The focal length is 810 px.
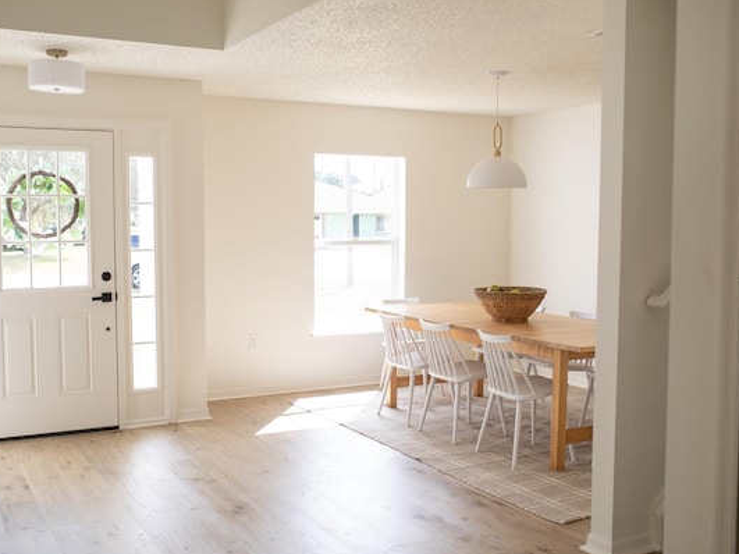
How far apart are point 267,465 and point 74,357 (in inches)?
65.2

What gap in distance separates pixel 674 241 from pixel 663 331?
100 centimetres

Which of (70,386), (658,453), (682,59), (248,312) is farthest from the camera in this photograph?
(248,312)

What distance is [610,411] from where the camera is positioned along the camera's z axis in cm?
351

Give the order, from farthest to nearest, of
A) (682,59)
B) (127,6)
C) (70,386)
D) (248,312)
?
(248,312) > (70,386) > (127,6) > (682,59)

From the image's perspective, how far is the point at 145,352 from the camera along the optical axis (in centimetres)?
570

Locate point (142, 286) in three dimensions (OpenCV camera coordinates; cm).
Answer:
(-160, 6, 567)

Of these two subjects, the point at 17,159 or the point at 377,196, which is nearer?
the point at 17,159

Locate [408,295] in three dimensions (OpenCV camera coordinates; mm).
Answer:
(358, 173, 7489)

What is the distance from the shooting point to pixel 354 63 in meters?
5.13

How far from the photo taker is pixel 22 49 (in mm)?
4682

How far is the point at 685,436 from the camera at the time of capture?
264cm

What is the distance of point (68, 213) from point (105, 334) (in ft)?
2.81

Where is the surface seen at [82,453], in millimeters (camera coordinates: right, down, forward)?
(-1791, 1100, 5012)

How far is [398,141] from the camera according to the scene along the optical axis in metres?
7.30

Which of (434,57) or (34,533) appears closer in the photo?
(34,533)

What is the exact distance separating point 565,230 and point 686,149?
15.6 ft

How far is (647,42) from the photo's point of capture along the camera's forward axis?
3387 mm

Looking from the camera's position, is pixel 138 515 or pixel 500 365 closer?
pixel 138 515

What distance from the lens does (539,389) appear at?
499 cm

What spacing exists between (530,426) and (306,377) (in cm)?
215

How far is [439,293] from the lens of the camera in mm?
7669

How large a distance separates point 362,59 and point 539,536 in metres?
2.94
